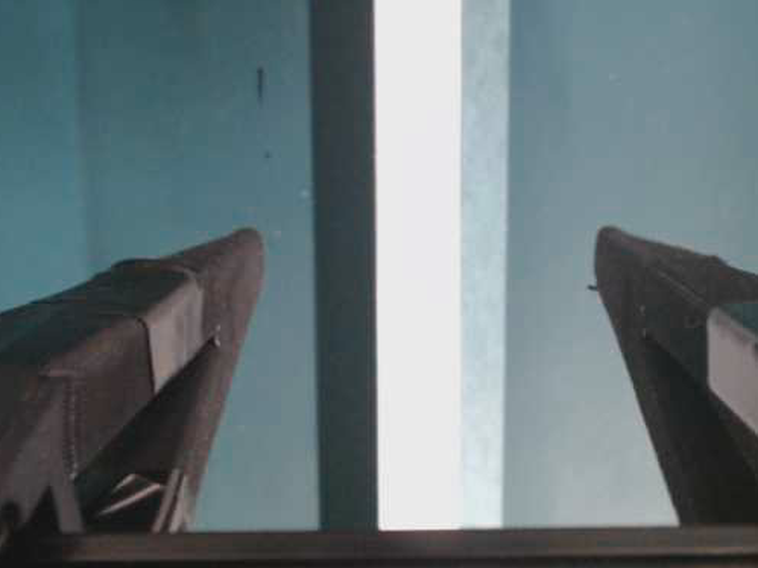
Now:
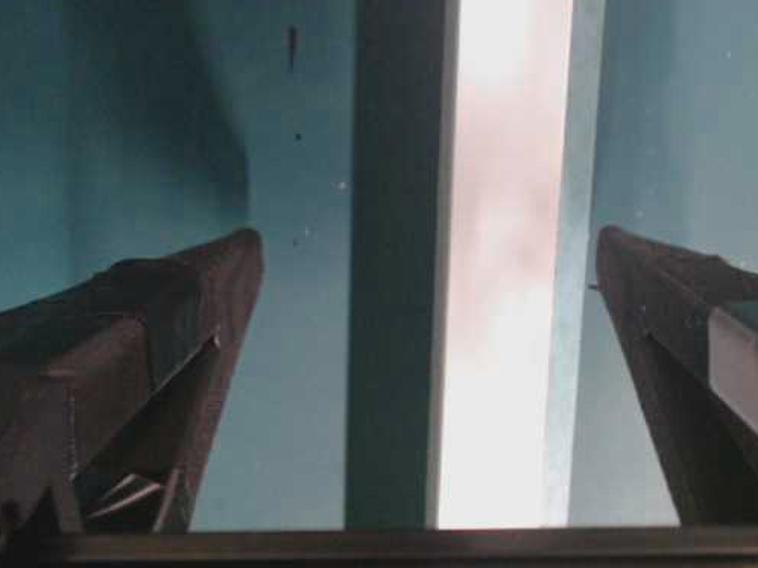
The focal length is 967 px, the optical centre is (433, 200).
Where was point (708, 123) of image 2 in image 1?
[599, 132]
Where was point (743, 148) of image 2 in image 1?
[628, 150]
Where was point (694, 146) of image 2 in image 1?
[589, 150]
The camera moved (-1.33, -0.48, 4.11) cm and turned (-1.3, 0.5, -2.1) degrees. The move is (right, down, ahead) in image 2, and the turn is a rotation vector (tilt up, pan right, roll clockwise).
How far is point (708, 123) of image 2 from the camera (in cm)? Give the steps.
In image 1: (599, 132)
Lens distortion: small
Corrected for the turn = (599, 132) rotated by (1.3, -0.5, 2.1) degrees = (593, 116)
Disparity in x = 593 - 708 = -115 px
Pixels from centre = 593 - 433 = 160 px
Depth = (focal length * move right - pixels from centre * move ahead) / disparity = (967 * (-1.33) - 160 * 4.11) / (-115) = (-1286.11 - 657.6) / (-115) = -1943.71 / (-115) = 16.9 cm
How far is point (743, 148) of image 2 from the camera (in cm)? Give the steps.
In image 1: (628, 150)
Lens distortion: small
Corrected for the turn = (628, 150) rotated by (1.3, -0.5, 2.1) degrees = (622, 135)
Disparity in x = 622 - 743 = -121 px
Pixels from centre = 622 - 433 = 189 px
Depth = (focal length * move right - pixels from centre * move ahead) / disparity = (967 * (-1.33) - 189 * 4.11) / (-121) = (-1286.11 - 776.79) / (-121) = -2062.9 / (-121) = 17.0 cm
